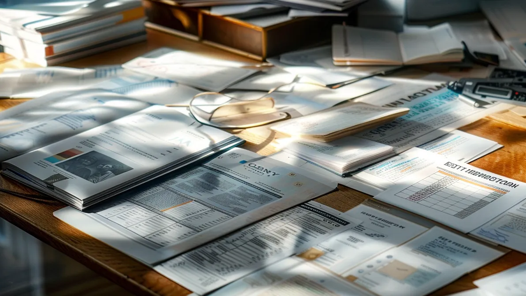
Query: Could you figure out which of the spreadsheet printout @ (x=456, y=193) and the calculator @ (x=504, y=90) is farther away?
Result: the calculator
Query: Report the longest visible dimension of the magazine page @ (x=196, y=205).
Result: 34 cm
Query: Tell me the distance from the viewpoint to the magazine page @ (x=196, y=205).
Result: 128 cm
